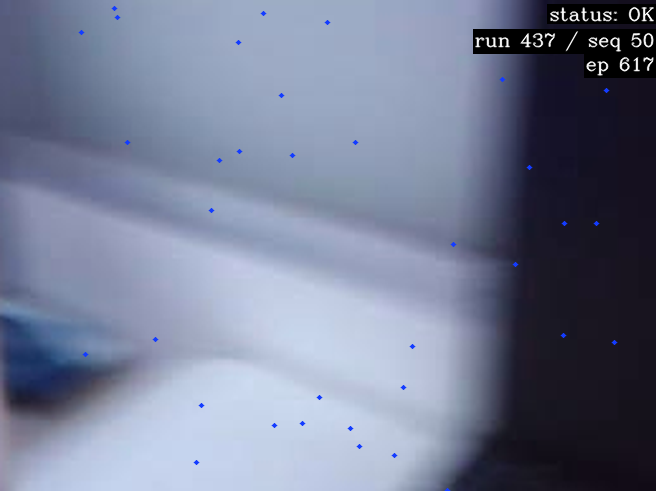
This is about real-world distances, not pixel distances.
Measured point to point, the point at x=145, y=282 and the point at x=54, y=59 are 16.3 centimetres apart.
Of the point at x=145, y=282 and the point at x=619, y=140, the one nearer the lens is the point at x=619, y=140.
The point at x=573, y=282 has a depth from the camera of 47.2 centimetres.
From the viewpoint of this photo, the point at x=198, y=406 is 68.1 centimetres away.
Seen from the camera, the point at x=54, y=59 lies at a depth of 77.0 centimetres.
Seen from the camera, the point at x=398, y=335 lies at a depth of 66.0 centimetres.
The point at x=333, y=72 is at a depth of 63.8 centimetres.
